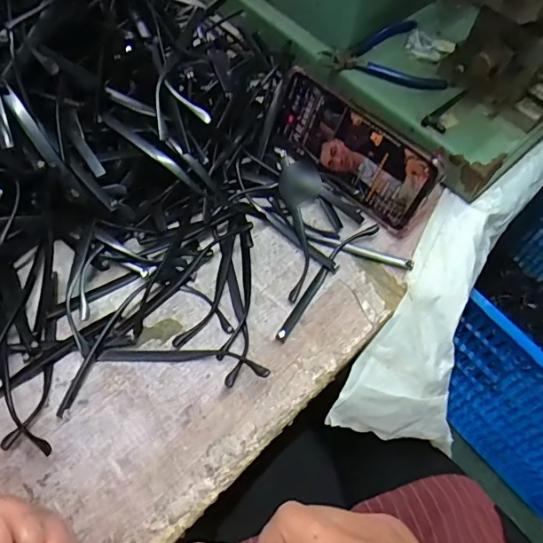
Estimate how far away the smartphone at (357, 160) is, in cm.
44.8
